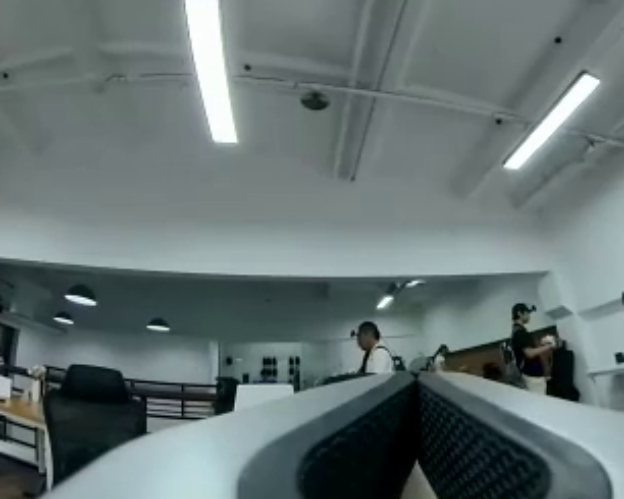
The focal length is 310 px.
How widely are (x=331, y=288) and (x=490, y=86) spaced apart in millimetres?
4600

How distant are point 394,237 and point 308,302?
2903 mm

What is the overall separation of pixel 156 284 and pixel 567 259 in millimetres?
7609

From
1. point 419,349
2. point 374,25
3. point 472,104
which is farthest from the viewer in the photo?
point 419,349

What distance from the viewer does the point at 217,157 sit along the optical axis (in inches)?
152.32

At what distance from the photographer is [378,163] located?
148.13 inches

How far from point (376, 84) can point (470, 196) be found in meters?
2.122

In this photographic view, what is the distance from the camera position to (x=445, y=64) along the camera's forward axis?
2.294m

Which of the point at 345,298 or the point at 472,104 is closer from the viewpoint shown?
the point at 472,104

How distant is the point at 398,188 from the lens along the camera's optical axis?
12.567ft

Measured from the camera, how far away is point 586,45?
4.866ft

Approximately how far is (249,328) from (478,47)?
5.615 m

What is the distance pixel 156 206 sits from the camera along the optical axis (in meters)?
3.641

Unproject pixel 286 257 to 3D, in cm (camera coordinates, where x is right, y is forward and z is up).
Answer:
(-27.8, 349.4, -8.9)

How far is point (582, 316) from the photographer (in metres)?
3.029

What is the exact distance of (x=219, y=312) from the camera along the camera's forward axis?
19.897 feet

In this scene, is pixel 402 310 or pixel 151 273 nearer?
pixel 151 273

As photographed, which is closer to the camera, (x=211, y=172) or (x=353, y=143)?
(x=353, y=143)

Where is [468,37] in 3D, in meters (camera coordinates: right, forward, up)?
(1.194, 2.000, 1.817)

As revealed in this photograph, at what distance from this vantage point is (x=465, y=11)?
1792 millimetres

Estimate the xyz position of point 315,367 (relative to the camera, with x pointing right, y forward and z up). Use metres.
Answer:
(-0.014, 5.824, -2.219)

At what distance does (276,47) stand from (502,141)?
2.597 metres

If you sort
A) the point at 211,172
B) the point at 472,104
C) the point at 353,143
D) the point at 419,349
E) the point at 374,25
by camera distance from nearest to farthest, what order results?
the point at 374,25
the point at 472,104
the point at 353,143
the point at 211,172
the point at 419,349
